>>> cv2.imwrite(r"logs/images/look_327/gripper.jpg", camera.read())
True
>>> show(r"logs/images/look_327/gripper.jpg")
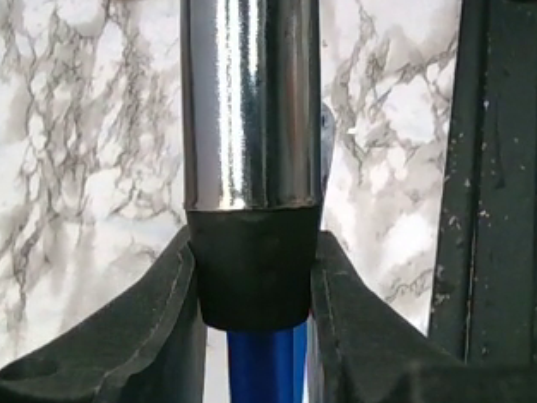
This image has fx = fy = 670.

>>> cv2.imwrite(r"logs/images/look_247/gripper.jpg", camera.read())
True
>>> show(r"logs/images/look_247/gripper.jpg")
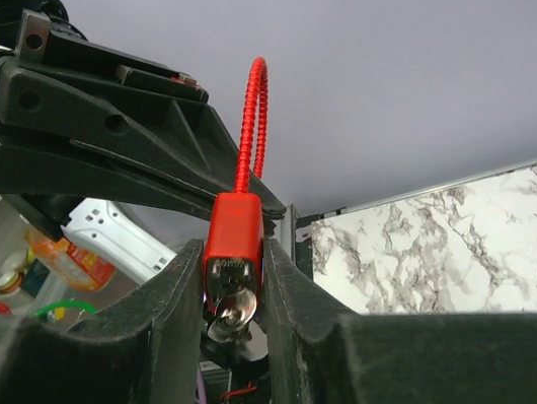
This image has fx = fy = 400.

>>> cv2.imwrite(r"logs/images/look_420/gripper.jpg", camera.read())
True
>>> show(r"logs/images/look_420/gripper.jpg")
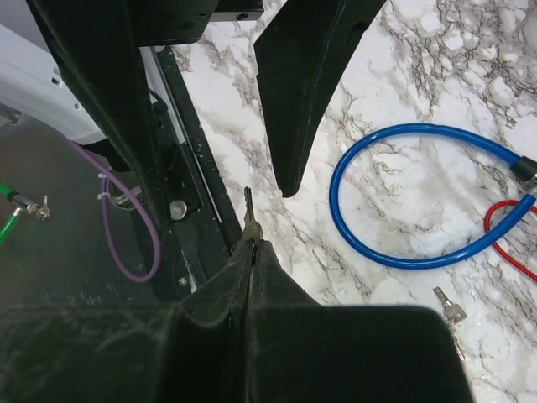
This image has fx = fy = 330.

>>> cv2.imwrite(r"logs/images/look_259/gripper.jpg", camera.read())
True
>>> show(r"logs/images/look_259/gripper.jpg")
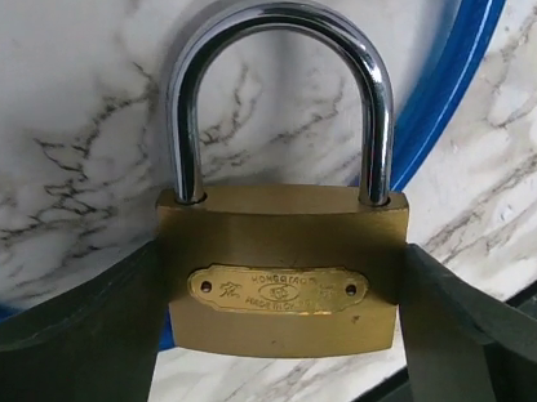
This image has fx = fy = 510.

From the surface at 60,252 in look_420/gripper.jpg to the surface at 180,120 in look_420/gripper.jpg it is 29 cm.
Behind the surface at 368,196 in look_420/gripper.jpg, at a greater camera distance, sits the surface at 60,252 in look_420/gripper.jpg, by 11 cm.
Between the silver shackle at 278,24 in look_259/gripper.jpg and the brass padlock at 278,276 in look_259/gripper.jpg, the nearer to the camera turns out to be the silver shackle.
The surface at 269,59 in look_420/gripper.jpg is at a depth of 13 cm.
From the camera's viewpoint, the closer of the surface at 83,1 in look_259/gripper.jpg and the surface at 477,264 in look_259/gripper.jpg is the surface at 83,1 in look_259/gripper.jpg.
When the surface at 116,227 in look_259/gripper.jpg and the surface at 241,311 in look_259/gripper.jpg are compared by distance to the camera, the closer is the surface at 241,311 in look_259/gripper.jpg.
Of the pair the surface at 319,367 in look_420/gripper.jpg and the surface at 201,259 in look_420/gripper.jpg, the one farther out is the surface at 201,259 in look_420/gripper.jpg.
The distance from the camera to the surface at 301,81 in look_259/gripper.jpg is 14 cm.
